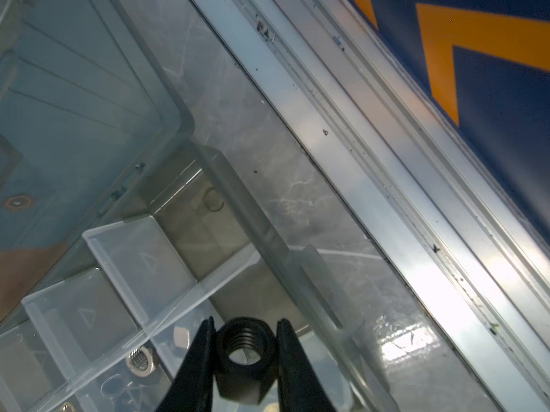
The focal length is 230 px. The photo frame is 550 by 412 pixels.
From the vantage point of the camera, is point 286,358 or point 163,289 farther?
point 163,289

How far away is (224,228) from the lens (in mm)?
159

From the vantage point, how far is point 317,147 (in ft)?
0.520

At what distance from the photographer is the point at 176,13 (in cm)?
14.3

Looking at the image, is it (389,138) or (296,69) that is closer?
(296,69)

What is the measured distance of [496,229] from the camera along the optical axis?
178mm

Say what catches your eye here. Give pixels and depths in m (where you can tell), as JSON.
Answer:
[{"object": "divider", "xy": [204, 291]}, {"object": "black nut", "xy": [242, 359], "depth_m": 0.071}]

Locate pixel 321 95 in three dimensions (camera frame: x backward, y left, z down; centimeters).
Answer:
(-15.7, -3.0, -6.9)

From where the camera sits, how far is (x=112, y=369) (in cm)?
15.0

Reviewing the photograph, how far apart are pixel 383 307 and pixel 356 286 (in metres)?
0.019

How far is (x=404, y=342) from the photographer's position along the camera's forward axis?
154 millimetres

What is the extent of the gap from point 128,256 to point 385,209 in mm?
162

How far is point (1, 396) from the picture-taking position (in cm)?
14.3

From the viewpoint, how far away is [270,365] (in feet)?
0.241

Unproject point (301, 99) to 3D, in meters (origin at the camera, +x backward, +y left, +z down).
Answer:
(-0.157, -0.017, -0.067)

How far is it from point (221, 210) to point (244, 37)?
0.372ft

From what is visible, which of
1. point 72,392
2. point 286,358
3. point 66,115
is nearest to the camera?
point 286,358

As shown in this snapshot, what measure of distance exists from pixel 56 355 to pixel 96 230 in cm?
8.3
